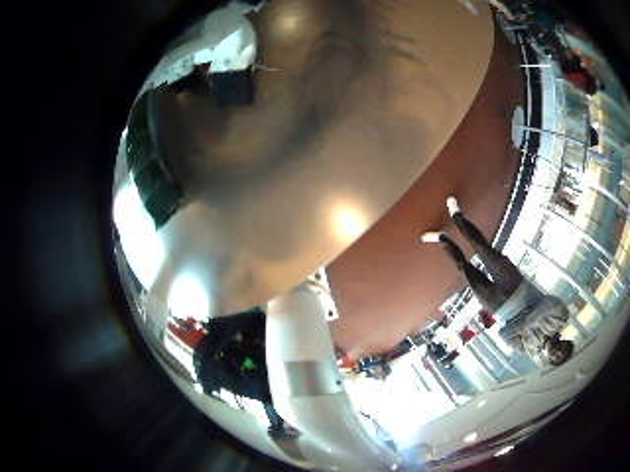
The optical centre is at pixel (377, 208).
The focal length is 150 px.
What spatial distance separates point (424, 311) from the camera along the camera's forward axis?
249.8 cm

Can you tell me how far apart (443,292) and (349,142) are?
310.8 centimetres

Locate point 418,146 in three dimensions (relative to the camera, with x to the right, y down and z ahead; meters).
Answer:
(0.027, -0.041, 0.092)

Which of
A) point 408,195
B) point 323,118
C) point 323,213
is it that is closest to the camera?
point 323,118

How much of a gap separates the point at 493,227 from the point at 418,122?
9.349 ft

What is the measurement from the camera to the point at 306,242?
8.9 centimetres

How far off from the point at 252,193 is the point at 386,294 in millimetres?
1868

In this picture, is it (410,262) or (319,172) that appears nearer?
(319,172)

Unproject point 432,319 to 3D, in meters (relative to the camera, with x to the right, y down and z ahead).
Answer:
(1.392, 2.894, 3.099)

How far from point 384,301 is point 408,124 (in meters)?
2.028

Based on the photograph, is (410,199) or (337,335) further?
(337,335)

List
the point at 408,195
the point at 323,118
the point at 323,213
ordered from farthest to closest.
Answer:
the point at 408,195
the point at 323,213
the point at 323,118

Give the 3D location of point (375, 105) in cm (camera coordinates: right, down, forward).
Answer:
(-0.2, -5.6, 7.1)

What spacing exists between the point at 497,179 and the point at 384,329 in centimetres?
297.6

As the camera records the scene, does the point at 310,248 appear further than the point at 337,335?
No

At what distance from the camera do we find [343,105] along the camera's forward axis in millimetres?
65

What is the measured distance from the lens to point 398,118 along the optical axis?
0.079 metres

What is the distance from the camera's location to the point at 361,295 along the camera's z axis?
56.88 inches

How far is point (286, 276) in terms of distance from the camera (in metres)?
0.093

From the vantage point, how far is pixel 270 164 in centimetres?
6.4

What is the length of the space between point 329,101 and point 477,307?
3.842 m

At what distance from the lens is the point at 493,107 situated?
1103 mm

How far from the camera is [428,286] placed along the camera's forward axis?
198.1 centimetres
